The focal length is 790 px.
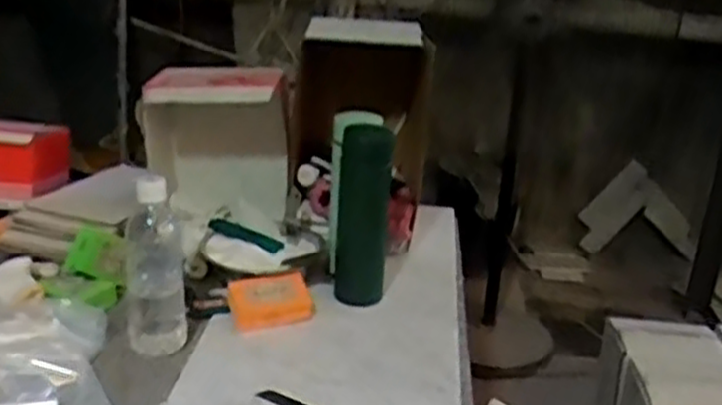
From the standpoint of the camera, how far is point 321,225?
4.004ft

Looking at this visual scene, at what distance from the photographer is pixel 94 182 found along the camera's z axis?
1.19m

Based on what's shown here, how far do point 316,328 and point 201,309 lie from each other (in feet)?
0.52

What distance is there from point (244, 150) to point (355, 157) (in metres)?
0.28

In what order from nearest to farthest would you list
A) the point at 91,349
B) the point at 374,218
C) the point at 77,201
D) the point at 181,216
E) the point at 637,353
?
1. the point at 91,349
2. the point at 374,218
3. the point at 77,201
4. the point at 181,216
5. the point at 637,353

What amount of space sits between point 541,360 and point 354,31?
1256 millimetres

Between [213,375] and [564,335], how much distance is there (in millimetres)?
2055

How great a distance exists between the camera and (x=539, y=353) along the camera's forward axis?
2.64 meters

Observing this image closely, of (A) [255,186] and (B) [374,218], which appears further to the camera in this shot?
(A) [255,186]

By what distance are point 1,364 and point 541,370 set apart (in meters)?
2.01

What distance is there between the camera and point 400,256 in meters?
1.24

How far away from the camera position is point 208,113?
122.6 centimetres

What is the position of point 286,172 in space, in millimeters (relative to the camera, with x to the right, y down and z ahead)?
(-113, -45, 1186)

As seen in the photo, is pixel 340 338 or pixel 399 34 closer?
pixel 340 338

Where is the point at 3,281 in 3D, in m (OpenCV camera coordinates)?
(-0.458, 0.102, 1.009)

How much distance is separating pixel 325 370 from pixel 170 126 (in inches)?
21.16

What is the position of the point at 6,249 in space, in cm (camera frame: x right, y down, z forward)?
(-50.9, 6.7, 113.2)

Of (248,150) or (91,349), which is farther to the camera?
(248,150)

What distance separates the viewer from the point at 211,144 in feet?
4.09

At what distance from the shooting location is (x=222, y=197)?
126.0cm

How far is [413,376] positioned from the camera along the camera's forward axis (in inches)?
35.79

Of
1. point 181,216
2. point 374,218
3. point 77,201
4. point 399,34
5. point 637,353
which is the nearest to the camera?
point 374,218

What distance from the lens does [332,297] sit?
107.3cm
